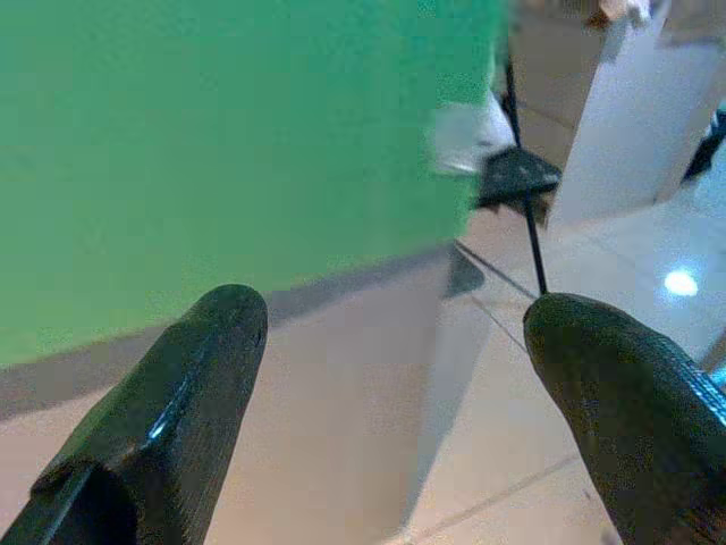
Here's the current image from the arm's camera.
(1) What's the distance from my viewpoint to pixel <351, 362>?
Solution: 37.3 cm or so.
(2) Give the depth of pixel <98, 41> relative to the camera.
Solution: I'd say 16.8 cm.
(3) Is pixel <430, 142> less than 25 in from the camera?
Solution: yep
